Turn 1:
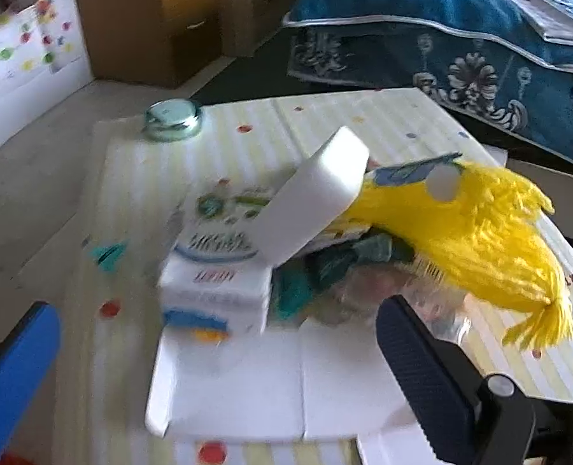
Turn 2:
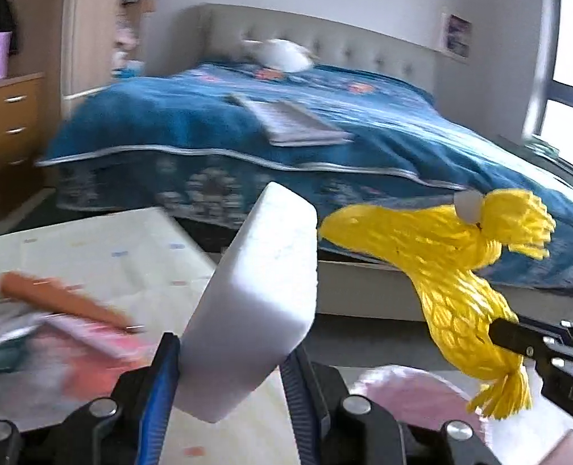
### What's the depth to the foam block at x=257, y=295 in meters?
0.091m.

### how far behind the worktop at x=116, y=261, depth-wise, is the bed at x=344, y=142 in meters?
0.223m.

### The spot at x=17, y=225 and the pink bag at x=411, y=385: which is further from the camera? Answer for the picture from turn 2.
The spot at x=17, y=225.

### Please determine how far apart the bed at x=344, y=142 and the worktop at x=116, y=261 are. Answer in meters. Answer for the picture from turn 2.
0.427m.

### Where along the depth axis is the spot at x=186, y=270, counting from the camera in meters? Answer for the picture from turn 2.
0.401m.

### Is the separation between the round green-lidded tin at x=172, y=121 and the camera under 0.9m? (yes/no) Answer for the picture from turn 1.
Yes.

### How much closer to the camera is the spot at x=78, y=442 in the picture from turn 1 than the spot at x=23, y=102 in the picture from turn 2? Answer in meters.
0.897m.

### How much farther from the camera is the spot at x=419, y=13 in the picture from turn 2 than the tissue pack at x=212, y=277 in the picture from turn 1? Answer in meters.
2.052m.

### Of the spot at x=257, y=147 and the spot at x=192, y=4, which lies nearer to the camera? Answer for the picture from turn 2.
The spot at x=257, y=147.

